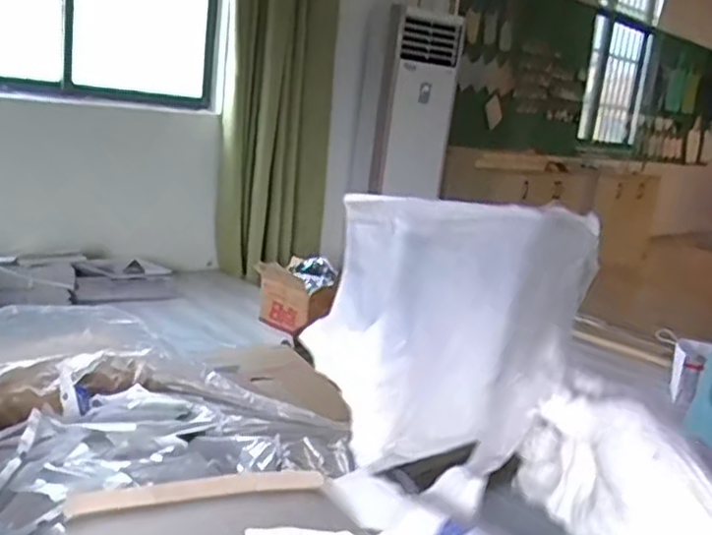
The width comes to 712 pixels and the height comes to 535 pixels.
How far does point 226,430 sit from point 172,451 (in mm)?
142

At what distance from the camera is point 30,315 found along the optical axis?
1321 mm

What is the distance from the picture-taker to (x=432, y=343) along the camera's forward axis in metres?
0.361

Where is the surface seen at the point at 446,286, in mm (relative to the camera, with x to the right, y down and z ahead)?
(47, 10, 361)

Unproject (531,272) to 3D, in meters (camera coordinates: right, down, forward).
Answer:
(0.096, 0.003, 0.387)

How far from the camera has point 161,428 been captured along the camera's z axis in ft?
3.672

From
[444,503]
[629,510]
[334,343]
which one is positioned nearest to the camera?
[444,503]

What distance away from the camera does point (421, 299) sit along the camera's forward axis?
0.348 meters

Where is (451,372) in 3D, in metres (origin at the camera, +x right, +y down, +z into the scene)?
(0.050, 0.055, 0.371)

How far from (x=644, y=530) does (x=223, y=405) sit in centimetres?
98.6

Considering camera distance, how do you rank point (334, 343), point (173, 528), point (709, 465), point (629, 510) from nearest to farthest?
point (334, 343) → point (629, 510) → point (173, 528) → point (709, 465)

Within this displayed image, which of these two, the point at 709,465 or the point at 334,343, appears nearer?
the point at 334,343

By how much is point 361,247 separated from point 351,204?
0.025 meters

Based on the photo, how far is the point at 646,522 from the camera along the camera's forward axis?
0.377 m

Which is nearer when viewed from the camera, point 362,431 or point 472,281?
point 362,431

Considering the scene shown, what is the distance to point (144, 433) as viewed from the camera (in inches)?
43.45

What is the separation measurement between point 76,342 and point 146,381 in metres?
0.165

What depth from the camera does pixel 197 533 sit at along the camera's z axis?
2.182 feet

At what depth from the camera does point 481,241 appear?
0.373 metres

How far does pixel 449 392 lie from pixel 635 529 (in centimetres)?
12.7

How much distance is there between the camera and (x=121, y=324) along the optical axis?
1400 millimetres

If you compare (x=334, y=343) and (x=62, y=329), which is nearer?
(x=334, y=343)

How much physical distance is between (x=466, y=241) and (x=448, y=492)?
0.126 meters
